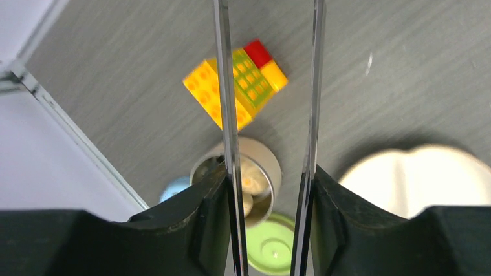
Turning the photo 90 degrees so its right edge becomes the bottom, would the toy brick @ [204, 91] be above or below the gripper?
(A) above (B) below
A
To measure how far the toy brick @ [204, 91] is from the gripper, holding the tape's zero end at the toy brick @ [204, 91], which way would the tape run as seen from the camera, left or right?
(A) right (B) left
A
